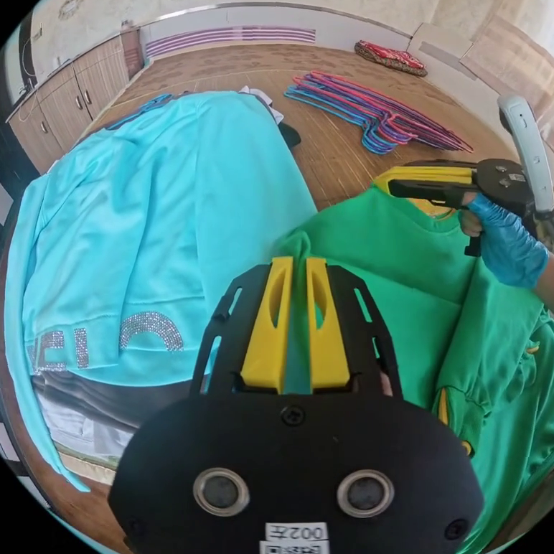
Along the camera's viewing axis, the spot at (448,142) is 11.5 inches out.
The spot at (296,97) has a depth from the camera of 15.3 inches.
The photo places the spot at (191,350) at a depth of 6.6 inches.
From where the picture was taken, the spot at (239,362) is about 2.8 inches away.
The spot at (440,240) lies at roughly 9.0 inches from the camera.
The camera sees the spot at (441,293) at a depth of 7.8 inches.
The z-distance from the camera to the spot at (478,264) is 8.0 inches.
